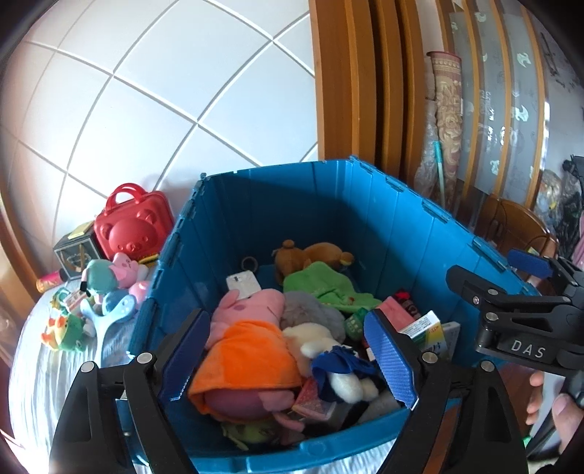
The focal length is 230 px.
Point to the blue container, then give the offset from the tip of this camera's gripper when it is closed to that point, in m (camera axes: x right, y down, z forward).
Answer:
[383,226], offset (0.201, -0.081, 0.313)

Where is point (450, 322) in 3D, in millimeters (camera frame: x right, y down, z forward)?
(246, 111, 263)

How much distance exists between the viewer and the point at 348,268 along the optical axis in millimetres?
618

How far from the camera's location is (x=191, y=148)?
70.6 centimetres

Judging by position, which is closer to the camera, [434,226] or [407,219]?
[434,226]

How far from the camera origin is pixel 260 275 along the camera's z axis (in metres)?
0.64

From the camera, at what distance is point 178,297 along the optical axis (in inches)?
8.80

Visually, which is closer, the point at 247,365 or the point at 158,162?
the point at 247,365

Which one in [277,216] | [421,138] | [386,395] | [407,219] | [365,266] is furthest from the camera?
[421,138]

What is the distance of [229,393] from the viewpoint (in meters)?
0.17

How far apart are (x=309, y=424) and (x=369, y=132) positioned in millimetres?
860

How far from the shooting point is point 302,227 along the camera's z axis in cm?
64.0

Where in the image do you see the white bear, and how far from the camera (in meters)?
[321, 343], 0.181 meters

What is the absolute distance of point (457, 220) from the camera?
1.10 m

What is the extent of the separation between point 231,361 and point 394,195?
388mm

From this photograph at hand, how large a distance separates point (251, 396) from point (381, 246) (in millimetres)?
395

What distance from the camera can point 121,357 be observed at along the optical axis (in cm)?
41.1

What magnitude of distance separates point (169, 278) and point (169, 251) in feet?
0.13

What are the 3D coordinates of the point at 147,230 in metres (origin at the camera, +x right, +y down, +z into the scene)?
(-0.466, -0.060, 0.644)
